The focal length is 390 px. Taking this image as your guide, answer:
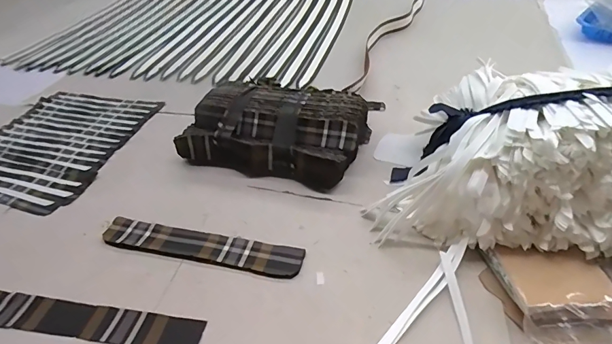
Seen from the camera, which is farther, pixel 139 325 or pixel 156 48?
pixel 156 48

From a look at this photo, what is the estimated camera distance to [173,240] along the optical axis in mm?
498

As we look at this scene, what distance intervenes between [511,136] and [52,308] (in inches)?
21.26

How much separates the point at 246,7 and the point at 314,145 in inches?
33.86

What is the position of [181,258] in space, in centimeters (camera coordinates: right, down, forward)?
(-15.4, 10.6, 48.2)

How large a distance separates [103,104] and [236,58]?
320 millimetres

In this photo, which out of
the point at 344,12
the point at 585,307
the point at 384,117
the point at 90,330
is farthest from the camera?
the point at 344,12

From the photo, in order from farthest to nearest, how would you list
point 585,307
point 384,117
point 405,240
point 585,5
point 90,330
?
point 585,5, point 384,117, point 405,240, point 90,330, point 585,307

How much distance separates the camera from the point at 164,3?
1371mm

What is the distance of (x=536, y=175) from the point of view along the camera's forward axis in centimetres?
41.1

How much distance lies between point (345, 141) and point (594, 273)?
327 mm

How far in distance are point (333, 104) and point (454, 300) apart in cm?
33.1

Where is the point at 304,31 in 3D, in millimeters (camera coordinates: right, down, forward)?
(-3, -379, 1056)

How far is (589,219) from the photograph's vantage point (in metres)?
0.408

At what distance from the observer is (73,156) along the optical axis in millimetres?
656

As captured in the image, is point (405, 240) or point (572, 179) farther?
point (405, 240)

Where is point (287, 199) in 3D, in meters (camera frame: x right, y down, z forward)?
(-0.026, 0.039, 0.551)

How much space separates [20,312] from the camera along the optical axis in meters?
0.436

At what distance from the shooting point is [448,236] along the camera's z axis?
1.552 ft

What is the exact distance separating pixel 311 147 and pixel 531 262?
12.39 inches

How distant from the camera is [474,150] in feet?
1.442

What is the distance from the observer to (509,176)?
414 millimetres

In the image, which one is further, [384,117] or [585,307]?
[384,117]
